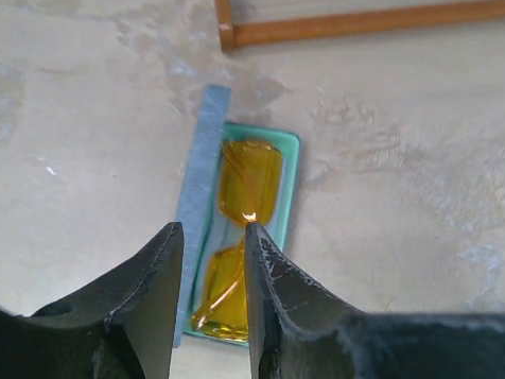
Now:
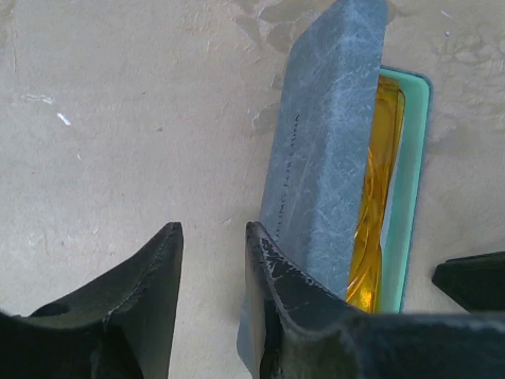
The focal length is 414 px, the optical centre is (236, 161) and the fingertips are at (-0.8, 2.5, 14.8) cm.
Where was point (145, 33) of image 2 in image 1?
[108, 112]
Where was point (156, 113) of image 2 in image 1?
[112, 165]
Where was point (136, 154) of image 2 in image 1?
[97, 193]
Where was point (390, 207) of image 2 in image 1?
[273, 230]
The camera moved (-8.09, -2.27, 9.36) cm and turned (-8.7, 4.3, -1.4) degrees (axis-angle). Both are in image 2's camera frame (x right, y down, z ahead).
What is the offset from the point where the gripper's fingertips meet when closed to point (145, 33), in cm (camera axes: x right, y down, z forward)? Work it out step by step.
In image 1: (108, 112)
Lens distortion: small
With the camera's turn undone = (108, 112) rotated by (8.7, -4.3, 1.4) degrees = (70, 41)
Parallax in x = 70 - 145 = -75 px
Pixels from centre = 70 - 236 = -166 px
Depth = (focal length * move right - pixels from centre * move ahead) / parallax = (414 * (-8.09) - (-166) * 9.36) / (-75) = (-3349.26 - (-1553.76)) / (-75) = -1795.5 / (-75) = 23.9 cm
Right of the camera = (x - centre x) * depth / focal length = (145 - 236) * 23.9 / 414 = -5.3 cm
Down from the camera = (y - centre y) * depth / focal length = (33 - 161) * 23.9 / 414 = -7.4 cm
From the fingertips = (right, down, depth) - fingertips = (-5.3, -7.4, 23.9) - (-0.8, 2.5, 14.8) = (-4.5, -9.9, 9.1) cm
Between the fingers? no
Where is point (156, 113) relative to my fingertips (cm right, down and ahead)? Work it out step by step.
In image 1: (112, 165)
Lens distortion: small
With the camera's turn undone = (112, 165) rotated by (8.7, -4.3, 1.4) degrees = (76, 97)
Parallax in x = 76 - 156 = -80 px
Pixels from centre = 76 - 236 = -160 px
Depth = (focal length * move right - pixels from centre * move ahead) / parallax = (414 * (-8.09) - (-160) * 9.36) / (-80) = (-3349.26 - (-1497.6)) / (-80) = -1851.66 / (-80) = 23.1 cm
Right of the camera = (x - centre x) * depth / focal length = (156 - 236) * 23.1 / 414 = -4.5 cm
Down from the camera = (y - centre y) * depth / focal length = (113 - 161) * 23.1 / 414 = -2.7 cm
From the fingertips = (right, down, depth) - fingertips = (-4.5, -2.7, 23.1) - (-0.8, 2.5, 14.8) = (-3.7, -5.2, 8.3) cm
Between the fingers? no
